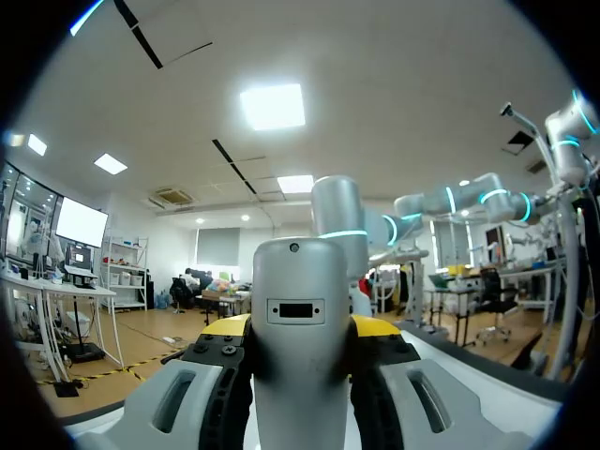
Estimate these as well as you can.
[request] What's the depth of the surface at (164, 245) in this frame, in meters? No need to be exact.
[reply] 4.61 meters or so.
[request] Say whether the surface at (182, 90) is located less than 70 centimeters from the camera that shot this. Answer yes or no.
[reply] no
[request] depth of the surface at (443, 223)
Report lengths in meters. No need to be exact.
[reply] I'd say 4.73 meters.
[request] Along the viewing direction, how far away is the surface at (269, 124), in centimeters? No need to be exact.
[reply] I'd say 193 centimeters.
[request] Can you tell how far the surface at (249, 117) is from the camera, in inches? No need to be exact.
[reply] Roughly 75 inches from the viewpoint.
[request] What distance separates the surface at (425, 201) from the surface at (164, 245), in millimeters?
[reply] ~5947 millimeters
